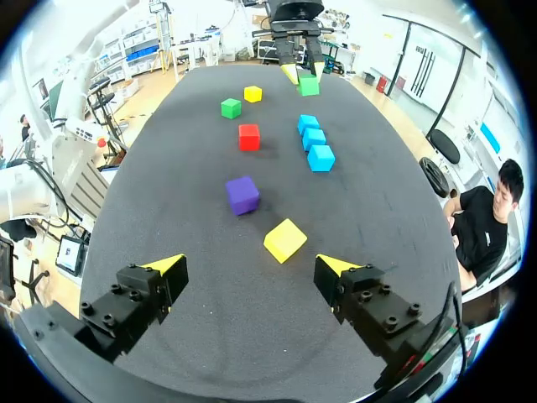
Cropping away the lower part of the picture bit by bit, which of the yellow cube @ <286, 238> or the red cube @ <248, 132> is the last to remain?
The red cube
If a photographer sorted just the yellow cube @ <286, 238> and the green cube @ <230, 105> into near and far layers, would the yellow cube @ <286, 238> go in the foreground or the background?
The foreground
